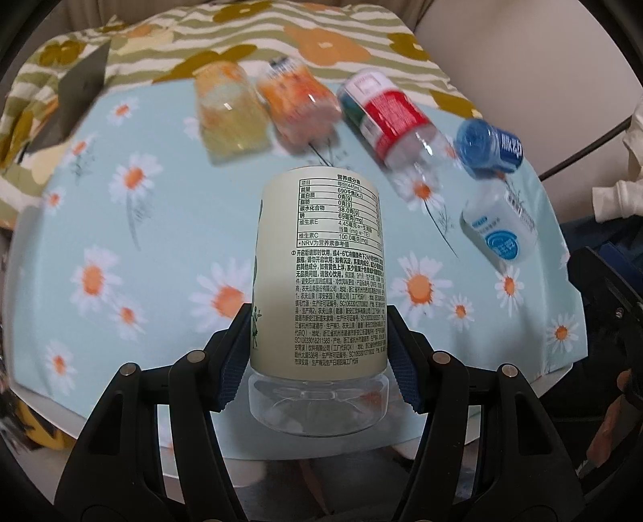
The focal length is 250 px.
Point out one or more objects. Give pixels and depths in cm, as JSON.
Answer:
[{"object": "pale green label", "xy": [320, 273], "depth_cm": 7.6}]

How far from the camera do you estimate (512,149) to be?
22.6 centimetres

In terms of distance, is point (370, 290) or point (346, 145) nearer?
point (370, 290)

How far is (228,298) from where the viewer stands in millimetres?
168

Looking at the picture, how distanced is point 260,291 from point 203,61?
29.37 inches

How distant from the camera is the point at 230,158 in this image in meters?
0.206

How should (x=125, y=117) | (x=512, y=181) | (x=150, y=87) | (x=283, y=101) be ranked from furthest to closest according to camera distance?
(x=512, y=181) > (x=150, y=87) > (x=125, y=117) > (x=283, y=101)

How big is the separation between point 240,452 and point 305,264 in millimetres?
163

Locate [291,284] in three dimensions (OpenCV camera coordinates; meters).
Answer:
(-0.009, 0.012, 0.076)

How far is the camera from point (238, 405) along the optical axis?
0.466ft

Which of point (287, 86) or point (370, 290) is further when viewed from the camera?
point (287, 86)

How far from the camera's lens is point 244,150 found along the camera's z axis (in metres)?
0.211

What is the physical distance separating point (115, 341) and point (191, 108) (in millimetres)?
245

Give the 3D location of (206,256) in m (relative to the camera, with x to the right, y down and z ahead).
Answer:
(-0.086, 0.008, 0.175)

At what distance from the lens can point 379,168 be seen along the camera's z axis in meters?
0.233

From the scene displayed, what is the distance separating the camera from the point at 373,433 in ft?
0.490

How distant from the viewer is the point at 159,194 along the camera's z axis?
0.599 feet

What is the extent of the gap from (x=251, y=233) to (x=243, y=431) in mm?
152
